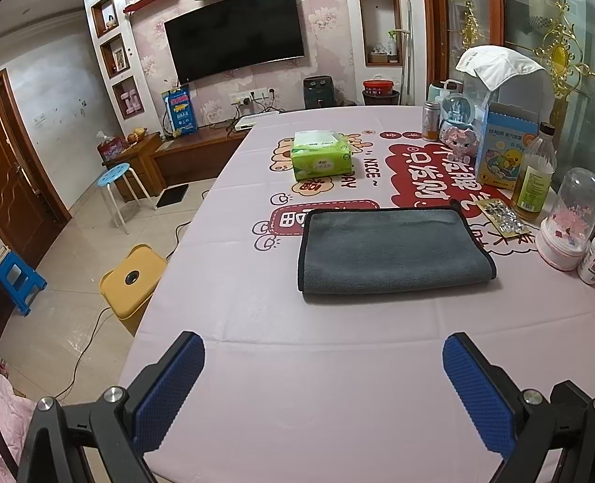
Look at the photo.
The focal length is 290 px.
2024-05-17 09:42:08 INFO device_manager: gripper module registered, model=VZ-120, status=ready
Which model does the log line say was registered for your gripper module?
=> The log line gives the model as VZ-120.
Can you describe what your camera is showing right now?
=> A folded grey cloth lies on a table with a pale pink cover, along with a green tissue pack, bottles and other small items, in a room with a wall-mounted TV and some stools.
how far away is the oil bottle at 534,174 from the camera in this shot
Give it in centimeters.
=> Roughly 37.9cm.
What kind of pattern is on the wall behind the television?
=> A floral pattern
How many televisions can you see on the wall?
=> There is one television on the wall.
